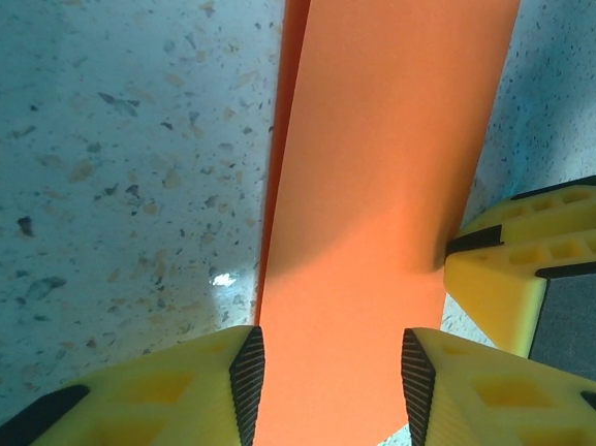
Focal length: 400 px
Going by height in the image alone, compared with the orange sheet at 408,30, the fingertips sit lower.
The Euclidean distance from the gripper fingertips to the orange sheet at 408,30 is 3.4 in.
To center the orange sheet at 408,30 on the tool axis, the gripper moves 0.8 in right and 2.5 in up.
